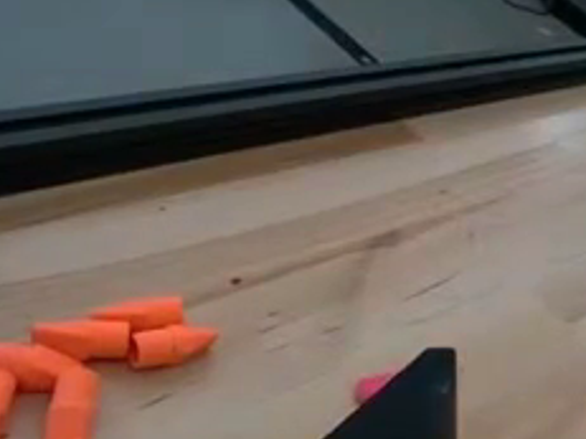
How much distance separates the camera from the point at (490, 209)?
13.7 inches.
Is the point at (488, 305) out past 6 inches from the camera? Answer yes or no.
Yes.
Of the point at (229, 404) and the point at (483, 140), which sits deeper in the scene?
The point at (483, 140).
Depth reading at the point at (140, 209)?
11.7 inches.
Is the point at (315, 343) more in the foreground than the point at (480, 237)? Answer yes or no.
Yes.
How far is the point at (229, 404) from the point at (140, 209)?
3.4 inches.
